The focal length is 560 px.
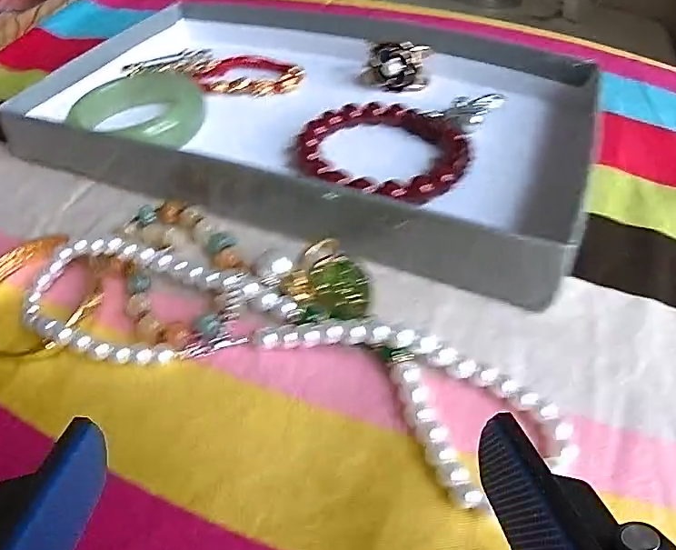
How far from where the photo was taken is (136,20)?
0.439m

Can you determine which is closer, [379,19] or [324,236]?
[324,236]

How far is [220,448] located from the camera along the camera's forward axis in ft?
0.513

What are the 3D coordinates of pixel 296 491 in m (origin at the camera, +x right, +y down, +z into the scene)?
(-0.011, 0.060, 0.147)

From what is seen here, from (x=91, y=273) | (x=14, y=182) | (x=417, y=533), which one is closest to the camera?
(x=417, y=533)

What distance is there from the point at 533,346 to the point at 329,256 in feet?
0.257

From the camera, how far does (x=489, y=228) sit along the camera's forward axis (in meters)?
0.175

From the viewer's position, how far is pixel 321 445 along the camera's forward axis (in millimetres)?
157

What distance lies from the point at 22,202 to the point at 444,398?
0.220m

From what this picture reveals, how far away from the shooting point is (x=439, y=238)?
0.611 feet

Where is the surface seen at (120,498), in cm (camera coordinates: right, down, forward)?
(-6.2, 6.5, 14.4)

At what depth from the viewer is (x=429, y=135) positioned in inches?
10.29

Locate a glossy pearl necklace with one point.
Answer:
[255, 331]

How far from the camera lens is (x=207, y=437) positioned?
0.159 m

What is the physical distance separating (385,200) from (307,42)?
20.3 centimetres

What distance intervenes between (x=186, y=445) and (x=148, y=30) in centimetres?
30.2

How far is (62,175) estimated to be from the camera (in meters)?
0.261

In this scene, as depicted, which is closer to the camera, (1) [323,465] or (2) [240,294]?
(1) [323,465]
